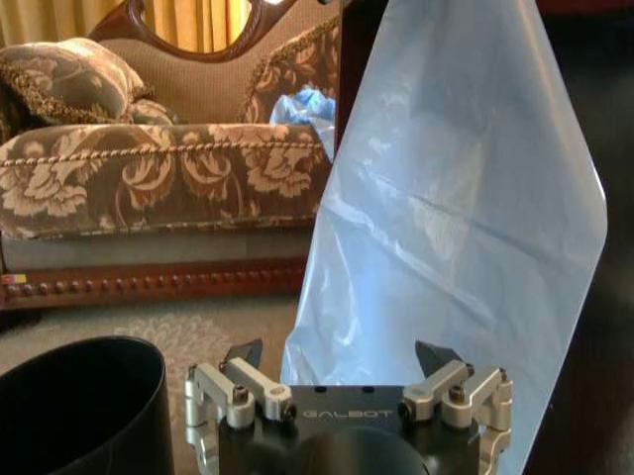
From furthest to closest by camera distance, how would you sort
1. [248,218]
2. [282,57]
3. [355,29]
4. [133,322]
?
[282,57] → [133,322] → [248,218] → [355,29]

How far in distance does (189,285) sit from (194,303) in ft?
0.465

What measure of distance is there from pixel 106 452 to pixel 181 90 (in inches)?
61.44

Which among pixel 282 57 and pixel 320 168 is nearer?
pixel 320 168

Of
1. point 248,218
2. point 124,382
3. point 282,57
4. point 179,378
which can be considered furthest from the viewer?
point 282,57

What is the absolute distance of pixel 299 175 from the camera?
95.8cm

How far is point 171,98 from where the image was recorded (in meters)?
1.606

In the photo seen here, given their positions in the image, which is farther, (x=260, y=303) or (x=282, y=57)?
(x=282, y=57)

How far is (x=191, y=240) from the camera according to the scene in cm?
99.3

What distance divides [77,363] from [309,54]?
1.373m

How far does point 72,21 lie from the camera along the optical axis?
2136 mm

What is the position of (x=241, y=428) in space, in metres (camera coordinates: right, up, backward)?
(-0.031, -0.054, -0.125)

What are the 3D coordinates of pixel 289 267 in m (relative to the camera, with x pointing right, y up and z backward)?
(-0.101, -0.060, -1.084)

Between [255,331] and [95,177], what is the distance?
1.783 ft

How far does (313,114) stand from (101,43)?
1127mm

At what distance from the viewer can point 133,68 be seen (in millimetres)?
1579

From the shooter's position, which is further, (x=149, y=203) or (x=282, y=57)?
(x=282, y=57)

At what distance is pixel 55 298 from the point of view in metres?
0.941

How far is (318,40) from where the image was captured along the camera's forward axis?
1559mm

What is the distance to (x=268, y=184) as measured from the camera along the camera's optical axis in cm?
94.0

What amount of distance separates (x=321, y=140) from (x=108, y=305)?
0.839m

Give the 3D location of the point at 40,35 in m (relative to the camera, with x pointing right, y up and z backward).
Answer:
(-1.831, 1.026, -2.100)

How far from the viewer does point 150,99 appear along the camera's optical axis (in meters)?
1.527
